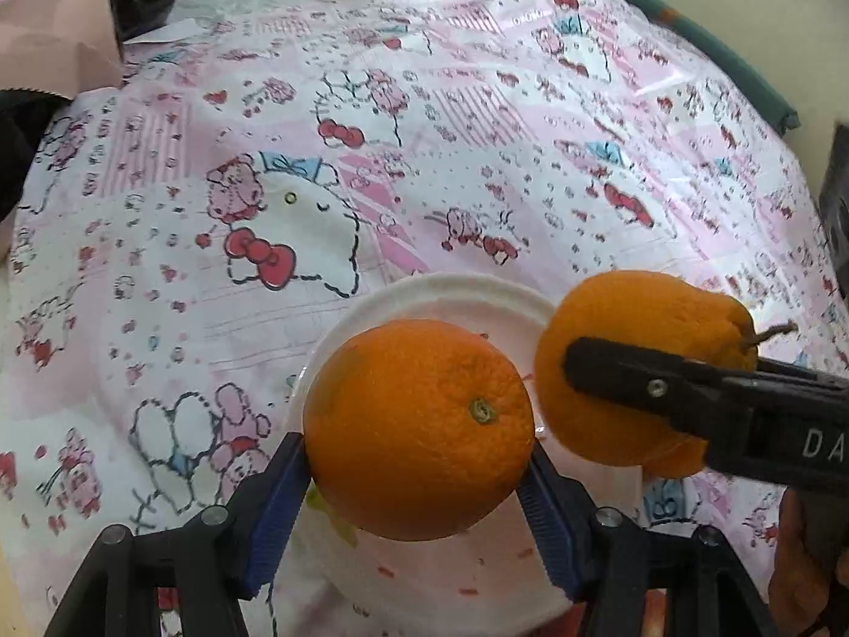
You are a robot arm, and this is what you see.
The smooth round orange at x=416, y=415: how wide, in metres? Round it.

0.06 m

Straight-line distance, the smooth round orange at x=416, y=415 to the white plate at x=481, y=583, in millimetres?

140 mm

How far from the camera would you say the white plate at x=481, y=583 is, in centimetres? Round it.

16 cm

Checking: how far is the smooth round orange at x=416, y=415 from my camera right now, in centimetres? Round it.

8 cm

